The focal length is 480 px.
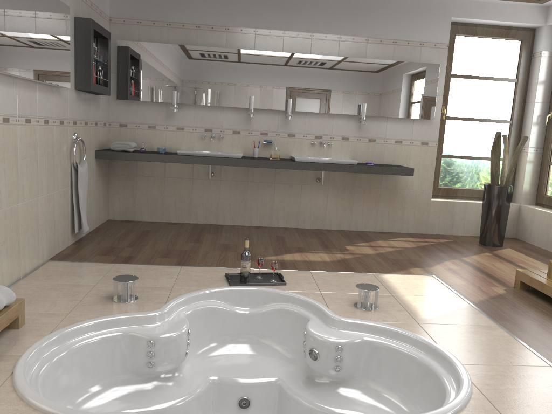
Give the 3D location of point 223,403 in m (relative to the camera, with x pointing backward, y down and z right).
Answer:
(-2.83, 1.16, -0.31)

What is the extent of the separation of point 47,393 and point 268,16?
4173 millimetres

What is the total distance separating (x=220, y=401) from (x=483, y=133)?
442 cm

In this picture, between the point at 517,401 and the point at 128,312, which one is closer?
the point at 517,401

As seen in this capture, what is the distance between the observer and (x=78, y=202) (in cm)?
417

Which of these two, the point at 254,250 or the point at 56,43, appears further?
the point at 254,250

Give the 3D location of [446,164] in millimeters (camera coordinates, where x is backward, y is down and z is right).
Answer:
(-5648, -500, 2010)

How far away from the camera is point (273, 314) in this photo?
315 centimetres

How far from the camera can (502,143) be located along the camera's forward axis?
18.6 ft

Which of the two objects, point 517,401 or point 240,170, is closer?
point 517,401

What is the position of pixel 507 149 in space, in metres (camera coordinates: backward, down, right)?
(-5.11, -0.61, 2.47)

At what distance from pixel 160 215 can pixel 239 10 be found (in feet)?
7.75

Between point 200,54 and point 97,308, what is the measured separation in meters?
3.13

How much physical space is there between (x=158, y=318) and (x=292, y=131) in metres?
3.07

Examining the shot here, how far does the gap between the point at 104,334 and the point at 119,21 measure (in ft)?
11.9

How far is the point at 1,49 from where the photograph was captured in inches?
103

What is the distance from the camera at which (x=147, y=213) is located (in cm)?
530

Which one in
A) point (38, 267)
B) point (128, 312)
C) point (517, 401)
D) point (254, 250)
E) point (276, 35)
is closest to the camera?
point (517, 401)

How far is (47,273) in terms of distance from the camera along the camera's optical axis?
3.32 meters

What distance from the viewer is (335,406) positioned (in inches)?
103

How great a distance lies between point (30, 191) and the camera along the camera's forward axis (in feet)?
10.7

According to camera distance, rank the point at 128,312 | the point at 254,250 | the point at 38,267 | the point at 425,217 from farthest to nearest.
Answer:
the point at 425,217 > the point at 254,250 > the point at 38,267 > the point at 128,312

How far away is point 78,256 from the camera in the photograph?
377cm
